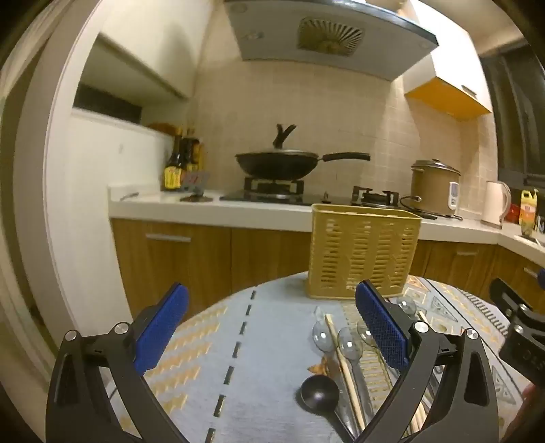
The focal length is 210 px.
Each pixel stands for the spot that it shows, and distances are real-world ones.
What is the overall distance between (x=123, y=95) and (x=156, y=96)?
0.19 meters

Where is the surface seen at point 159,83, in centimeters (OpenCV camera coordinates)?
(-51.6, -65.1, 69.3)

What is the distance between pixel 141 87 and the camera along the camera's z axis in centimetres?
67.0

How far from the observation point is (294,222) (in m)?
0.48

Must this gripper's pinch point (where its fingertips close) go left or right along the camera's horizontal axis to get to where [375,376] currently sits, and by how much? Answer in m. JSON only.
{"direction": "right", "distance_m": 0.111}

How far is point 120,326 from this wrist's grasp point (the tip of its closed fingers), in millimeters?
93

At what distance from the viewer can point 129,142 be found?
0.56 meters

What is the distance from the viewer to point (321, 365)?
198 millimetres

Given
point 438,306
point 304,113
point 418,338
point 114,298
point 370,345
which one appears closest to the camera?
point 418,338

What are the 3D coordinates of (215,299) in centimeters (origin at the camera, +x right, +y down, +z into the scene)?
(-15.1, 19.8, 52.2)

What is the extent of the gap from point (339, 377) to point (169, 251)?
48.9cm

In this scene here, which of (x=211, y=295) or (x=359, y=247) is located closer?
(x=359, y=247)

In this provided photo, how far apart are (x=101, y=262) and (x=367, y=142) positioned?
4.237 ft

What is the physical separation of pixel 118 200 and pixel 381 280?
68.5 centimetres

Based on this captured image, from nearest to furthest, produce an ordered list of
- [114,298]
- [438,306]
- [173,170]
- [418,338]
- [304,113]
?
[418,338] → [438,306] → [114,298] → [173,170] → [304,113]

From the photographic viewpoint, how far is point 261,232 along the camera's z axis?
1.612 feet

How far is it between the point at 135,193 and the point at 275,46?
89.6 centimetres

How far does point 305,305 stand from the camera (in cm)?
34.2

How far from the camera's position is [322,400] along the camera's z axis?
0.442 ft

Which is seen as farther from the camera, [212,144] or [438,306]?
[212,144]

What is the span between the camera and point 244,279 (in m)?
0.51

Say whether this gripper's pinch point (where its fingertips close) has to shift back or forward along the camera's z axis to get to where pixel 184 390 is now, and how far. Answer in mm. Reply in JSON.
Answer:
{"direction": "forward", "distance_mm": 26}

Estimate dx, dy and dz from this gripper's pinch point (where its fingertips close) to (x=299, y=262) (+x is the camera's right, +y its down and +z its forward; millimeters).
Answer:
(66, 54, 365)

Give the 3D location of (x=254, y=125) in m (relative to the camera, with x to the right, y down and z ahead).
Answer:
(-0.093, -0.535, 1.029)

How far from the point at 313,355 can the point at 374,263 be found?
0.17 metres

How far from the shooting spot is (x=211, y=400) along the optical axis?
0.15 metres

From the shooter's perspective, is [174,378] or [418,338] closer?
[418,338]
